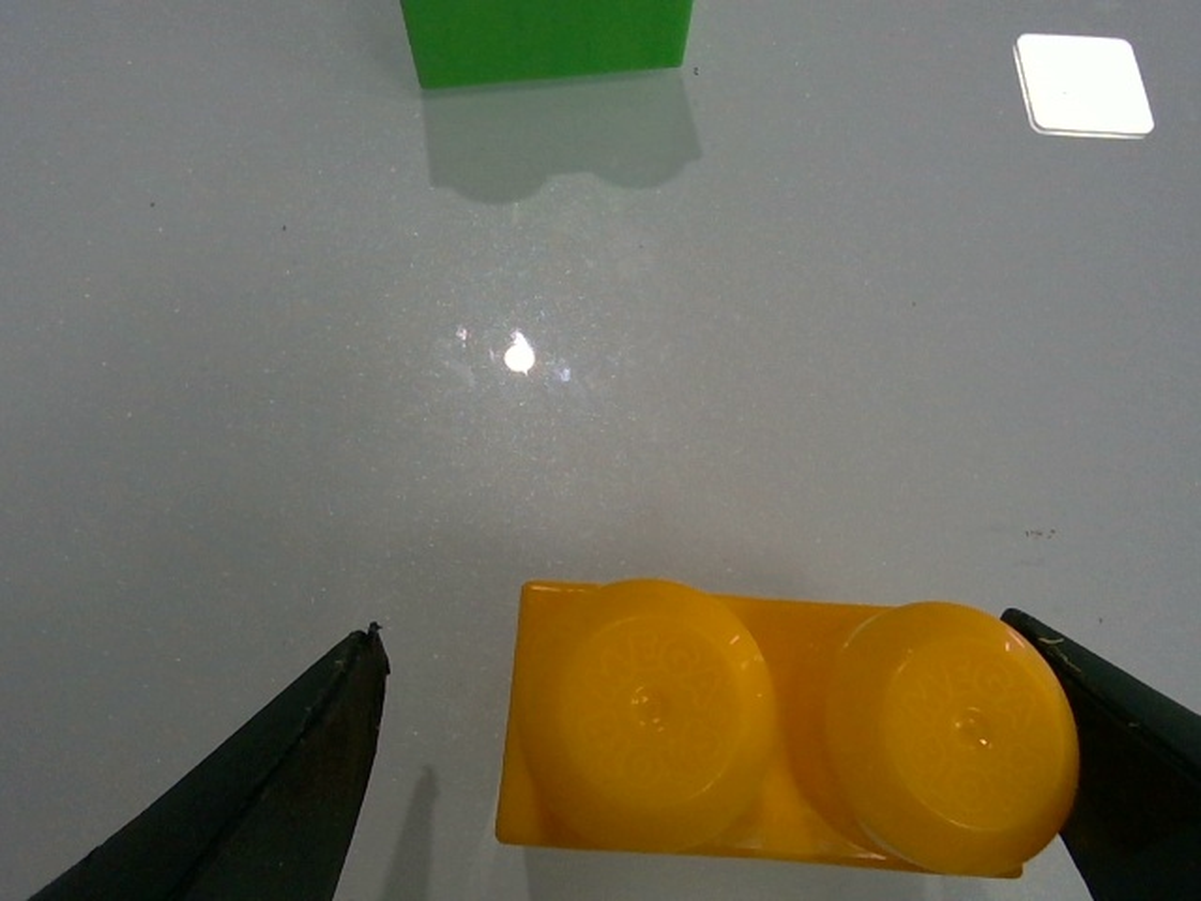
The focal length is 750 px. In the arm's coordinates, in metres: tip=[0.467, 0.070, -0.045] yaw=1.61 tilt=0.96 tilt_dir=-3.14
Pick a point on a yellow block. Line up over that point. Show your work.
Yellow block: at (789, 734)
Where the gripper would land: (666, 619)
Offset right in the image ≈ 0.011 m
Offset up in the image ≈ -0.015 m
Image right, in the arm's axes = (cos(yaw), sin(yaw)) = (cos(1.61), sin(1.61)) = (-0.039, 0.999)
Image up, in the arm's axes = (-sin(yaw), cos(yaw)) = (-0.999, -0.039)
Move = offset right × image right + offset up × image up = 0.011 × (-0.039, 0.999) + (-0.015) × (-0.999, -0.039) = (0.015, 0.012) m
Target = tip + move = (0.467, 0.070) + (0.015, 0.012) = (0.482, 0.082) m
Distance to move = √(0.015² + 0.012²) = 0.019 m
Lined up already (within 0.02 m)? 0.019 < 0.02, so yes
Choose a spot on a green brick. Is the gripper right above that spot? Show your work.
Green brick: at (547, 38)
Where the gripper would land: (666, 619)
Offset right in the image ≈ -0.023 m
Offset up in the image ≈ 0.136 m
Image right, in the arm's axes = (cos(yaw), sin(yaw)) = (cos(1.61), sin(1.61)) = (-0.039, 0.999)
Image up, in the arm's axes = (-sin(yaw), cos(yaw)) = (-0.999, -0.039)
Move = offset right × image right + offset up × image up = -0.023 × (-0.039, 0.999) + 0.136 × (-0.999, -0.039) = (-0.135, -0.028) m
Target = tip + move = (0.467, 0.070) + (-0.135, -0.028) = (0.332, 0.042) m
Distance to move = √((-0.135)² + (-0.028)²) = 0.138 m
Lined up (within 0.02 m)? 0.138 ≥ 0.02, so no
